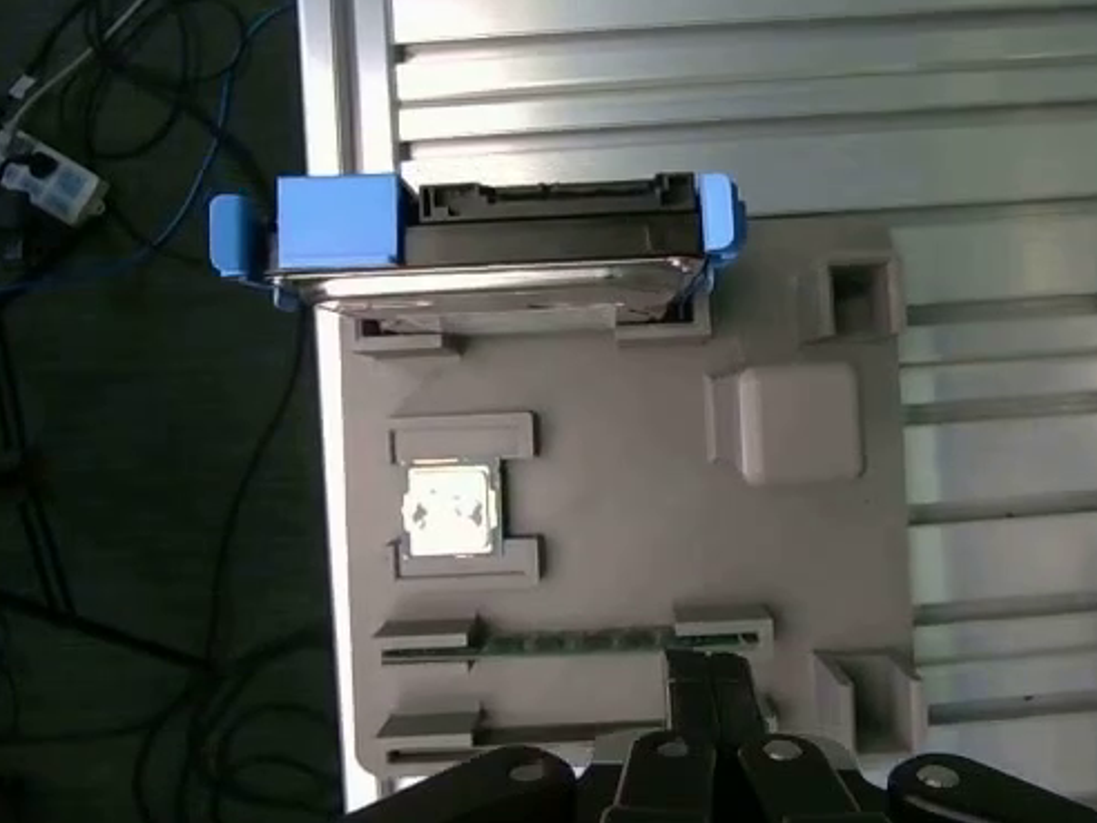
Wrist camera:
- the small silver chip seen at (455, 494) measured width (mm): 35
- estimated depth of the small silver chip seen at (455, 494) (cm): 32.6
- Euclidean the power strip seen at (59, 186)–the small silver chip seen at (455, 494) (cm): 106.9
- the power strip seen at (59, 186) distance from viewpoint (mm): 1116
